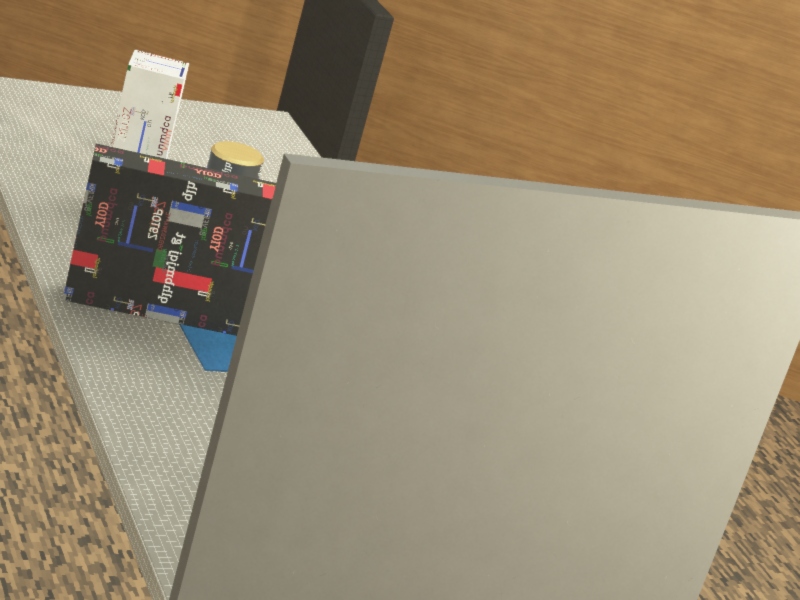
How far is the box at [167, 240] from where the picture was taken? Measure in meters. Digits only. 2.3
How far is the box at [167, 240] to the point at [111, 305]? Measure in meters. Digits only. 0.1
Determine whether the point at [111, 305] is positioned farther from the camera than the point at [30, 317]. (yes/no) No.
